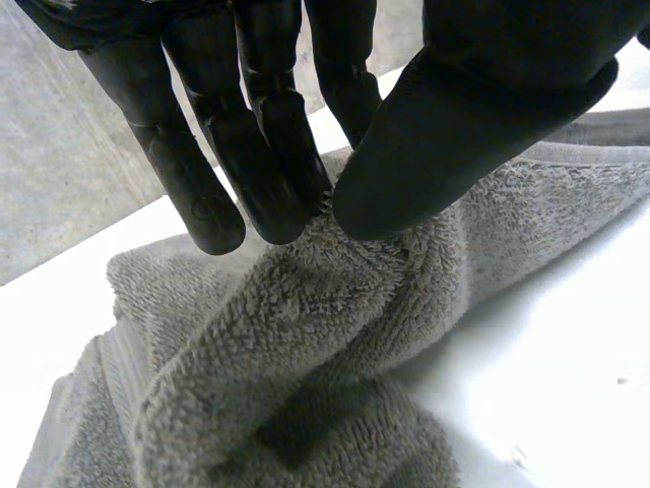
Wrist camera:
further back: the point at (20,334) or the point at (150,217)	The point at (150,217)
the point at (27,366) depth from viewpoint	12.8 inches
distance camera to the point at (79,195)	24.1 inches
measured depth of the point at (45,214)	23.3 inches
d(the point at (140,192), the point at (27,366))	15.5 inches
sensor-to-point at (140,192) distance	26.2 inches
